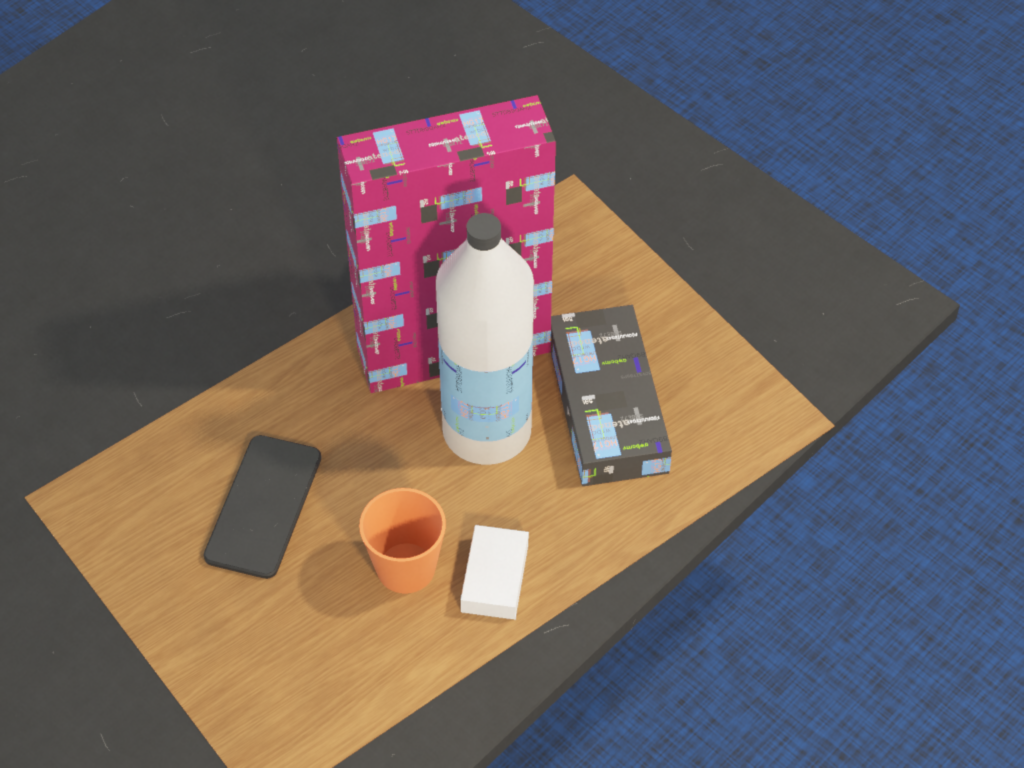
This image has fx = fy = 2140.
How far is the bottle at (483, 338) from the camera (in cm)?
195.8
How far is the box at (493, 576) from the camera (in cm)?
209.1
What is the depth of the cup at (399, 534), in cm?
199.2
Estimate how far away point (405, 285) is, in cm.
202.3
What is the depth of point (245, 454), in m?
2.095
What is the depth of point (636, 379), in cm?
210.6
